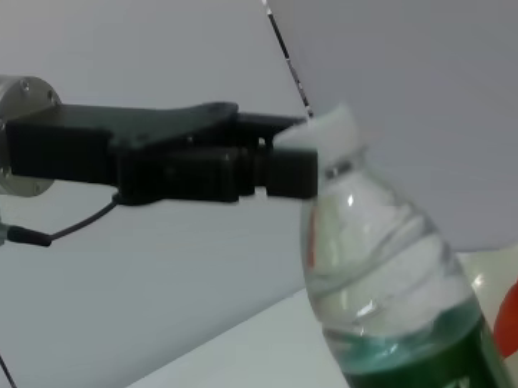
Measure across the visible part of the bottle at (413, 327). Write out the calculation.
True size ≈ 5.8 cm
Edges: (338, 363), (475, 299)
Size in the image = sqrt((475 - 338)^2 + (363 - 299)^2) = 151 px
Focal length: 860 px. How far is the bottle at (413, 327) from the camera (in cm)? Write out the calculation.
Distance from the camera = focal length * true size / size in the image = 860 * 5.8 / 151 = 33.0 cm
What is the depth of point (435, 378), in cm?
33.0
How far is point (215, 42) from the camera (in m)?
0.880
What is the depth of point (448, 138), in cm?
75.0
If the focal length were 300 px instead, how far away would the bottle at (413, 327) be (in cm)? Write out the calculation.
Distance from the camera = focal length * true size / size in the image = 300 * 5.8 / 151 = 11.5 cm
